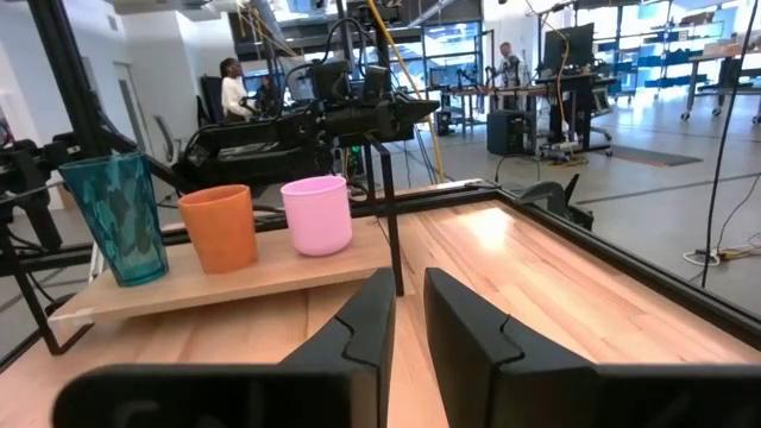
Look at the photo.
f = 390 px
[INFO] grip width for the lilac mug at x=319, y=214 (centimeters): 8.3
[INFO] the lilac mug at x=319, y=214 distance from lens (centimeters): 48.1
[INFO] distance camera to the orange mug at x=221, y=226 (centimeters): 46.6
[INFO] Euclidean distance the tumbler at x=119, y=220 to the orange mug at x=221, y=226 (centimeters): 12.1
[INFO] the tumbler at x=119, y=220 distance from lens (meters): 0.458
